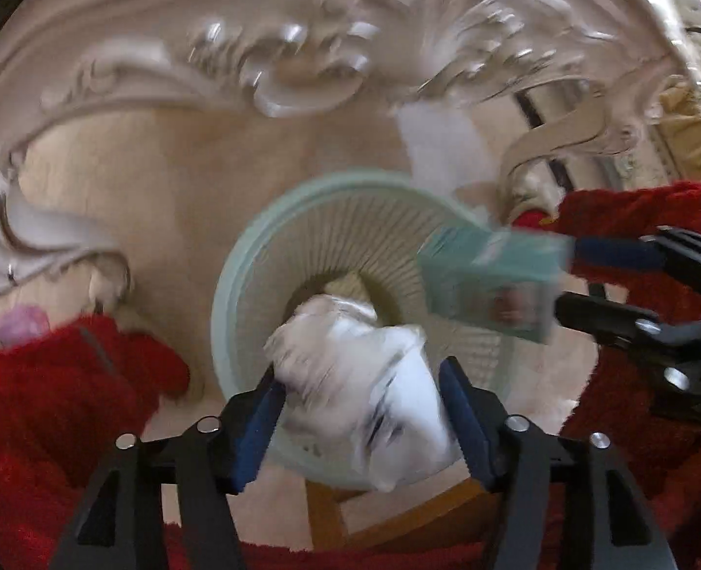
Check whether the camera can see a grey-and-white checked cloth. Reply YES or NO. NO
camera to the crumpled paper seen at (362, 367) distance pls
Answer "none" if you can't see it. 8.7cm
Please estimate how far the spot at (452, 369) lies from the spot at (216, 136). 52.3cm
